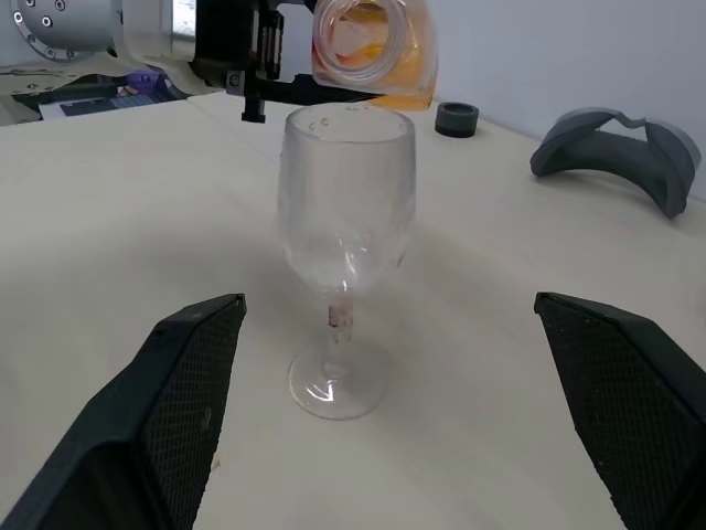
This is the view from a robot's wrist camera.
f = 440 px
> Depth-wise, which is further back, pixel x=291, y=158 or pixel x=607, y=395? Reply in plain English.
The more distant is pixel x=291, y=158.
> How far from the camera would you say pixel x=211, y=305 is (centimeters)? Reply in plain English.
9.2 centimetres.
> Pixel x=583, y=433 closer than pixel x=404, y=329?
Yes.
> Kindly provide the distance between pixel x=211, y=305 and pixel x=583, y=433. Measure in centimeters. Reply in plain English.
Approximately 7.9 centimetres.
> How far back from the lens is pixel x=610, y=366 (centimeters)? Reply in plain English.
Around 7.5 centimetres.
> Would pixel x=377, y=476 be more than 10 centimetres from the camera in this shot?
Yes.
> What distance separates pixel x=610, y=366 from pixel x=607, y=395 (centimeters)? Reply in plain English.
Roughly 0.5 centimetres in a straight line.
